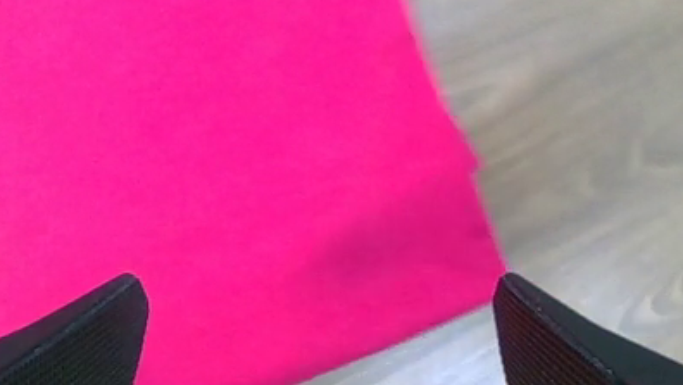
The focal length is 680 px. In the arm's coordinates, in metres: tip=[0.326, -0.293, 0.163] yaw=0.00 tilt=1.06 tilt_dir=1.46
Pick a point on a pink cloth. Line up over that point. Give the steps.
Pink cloth: at (164, 82)
Going straight down, the gripper lands at: (263, 300)
Error right in the image ≈ -0.045 m
Error up in the image ≈ 0.094 m
Image right, in the arm's axes = (cos(yaw), sin(yaw)) = (cos(0.00), sin(0.00)) = (1.000, 0.000)
Image up, in the arm's axes = (-sin(yaw), cos(yaw)) = (0.000, 1.000)
Move = error right × image right + error up × image up = -0.045 × (1.000, 0.000) + 0.094 × (0.000, 1.000) = (-0.045, 0.094) m
Goal = tip + move = (0.326, -0.293) + (-0.045, 0.094) = (0.281, -0.199) m
Distance to move = √((-0.045)² + 0.094²) = 0.104 m
Lined up already (within 0.02 m)? 0.104 ≥ 0.02, so no
